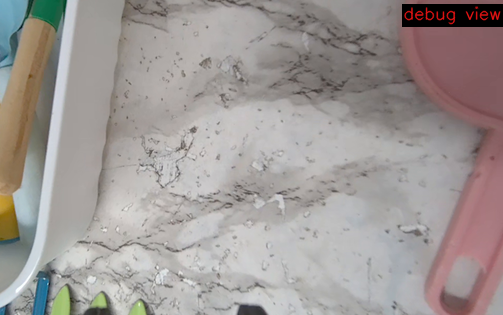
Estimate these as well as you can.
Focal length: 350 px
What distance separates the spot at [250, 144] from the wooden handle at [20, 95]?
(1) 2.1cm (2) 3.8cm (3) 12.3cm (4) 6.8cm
(3)
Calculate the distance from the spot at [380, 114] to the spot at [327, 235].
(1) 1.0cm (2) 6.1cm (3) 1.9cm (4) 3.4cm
(2)
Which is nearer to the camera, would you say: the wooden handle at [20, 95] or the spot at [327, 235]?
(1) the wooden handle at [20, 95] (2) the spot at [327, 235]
(1)
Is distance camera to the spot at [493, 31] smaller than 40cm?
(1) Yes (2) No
(1)
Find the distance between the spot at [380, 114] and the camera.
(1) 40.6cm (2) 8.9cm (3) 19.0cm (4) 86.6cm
(3)
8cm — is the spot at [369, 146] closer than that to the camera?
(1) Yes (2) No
(2)
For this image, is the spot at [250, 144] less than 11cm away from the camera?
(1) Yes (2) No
(2)
